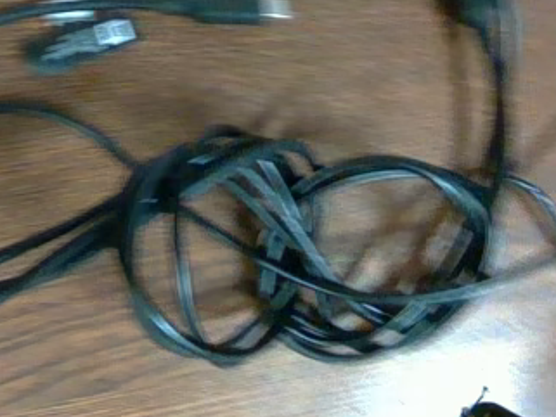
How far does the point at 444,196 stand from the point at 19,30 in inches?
6.19

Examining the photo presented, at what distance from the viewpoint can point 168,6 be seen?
0.180 metres

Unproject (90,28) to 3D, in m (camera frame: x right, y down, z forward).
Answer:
(-0.058, -0.056, 0.171)

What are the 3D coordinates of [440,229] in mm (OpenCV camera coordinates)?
(59, 8, 216)

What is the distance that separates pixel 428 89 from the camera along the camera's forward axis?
21.6 centimetres

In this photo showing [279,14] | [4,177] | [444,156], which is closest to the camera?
[4,177]

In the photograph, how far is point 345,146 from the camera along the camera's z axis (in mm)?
204

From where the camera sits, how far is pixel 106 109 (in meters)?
0.175

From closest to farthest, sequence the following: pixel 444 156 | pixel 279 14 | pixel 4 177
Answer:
pixel 4 177 → pixel 279 14 → pixel 444 156

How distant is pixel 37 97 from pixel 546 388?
21.7cm

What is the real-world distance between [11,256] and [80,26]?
0.075 meters

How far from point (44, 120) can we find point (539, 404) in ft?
0.694

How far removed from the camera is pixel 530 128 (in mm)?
231

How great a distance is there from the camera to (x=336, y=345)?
197mm

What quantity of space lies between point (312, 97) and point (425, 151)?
0.156ft

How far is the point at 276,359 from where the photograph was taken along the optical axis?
193 millimetres

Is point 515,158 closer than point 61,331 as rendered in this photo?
No

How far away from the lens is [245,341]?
0.188 meters

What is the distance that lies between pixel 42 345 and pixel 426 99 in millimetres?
159

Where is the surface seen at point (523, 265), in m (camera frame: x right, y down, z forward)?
(0.093, 0.022, 0.229)

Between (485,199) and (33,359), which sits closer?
(33,359)

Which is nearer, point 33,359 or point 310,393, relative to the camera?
point 33,359

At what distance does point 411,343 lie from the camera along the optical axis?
20.8 cm
